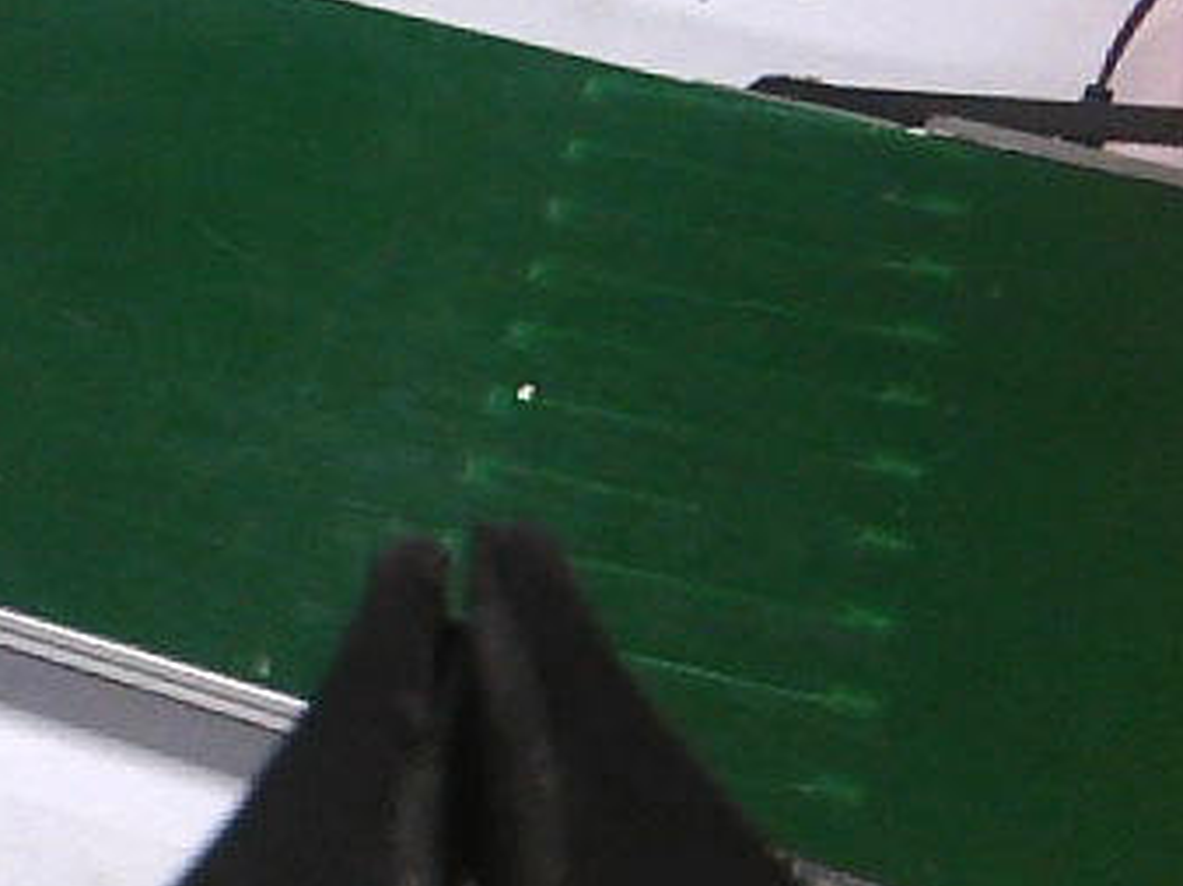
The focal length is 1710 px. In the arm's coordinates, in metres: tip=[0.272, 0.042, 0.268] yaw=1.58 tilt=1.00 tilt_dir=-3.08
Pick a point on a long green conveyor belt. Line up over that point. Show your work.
Long green conveyor belt: pixel (85, 285)
Spot straight below the gripper: below the picture
Gap right in the picture ≈ -0.089 m
Gap up in the picture ≈ 0.148 m
Picture right, in the arm's axes = (cos(yaw), sin(yaw)) = (cos(1.58), sin(1.58)) = (-0.009, 1.000)
Picture up, in the arm's axes = (-sin(yaw), cos(yaw)) = (-1.000, -0.009)
Move = gap right × picture right + gap up × picture up = -0.089 × (-0.009, 1.000) + 0.148 × (-1.000, -0.009) = (-0.147, -0.090) m
Target = tip + move = (0.272, 0.042) + (-0.147, -0.090) = (0.125, -0.048) m
Distance to move = √((-0.147)² + (-0.090)²) = 0.172 m
Lined up already (within 0.02 m)? 0.172 ≥ 0.02, so no
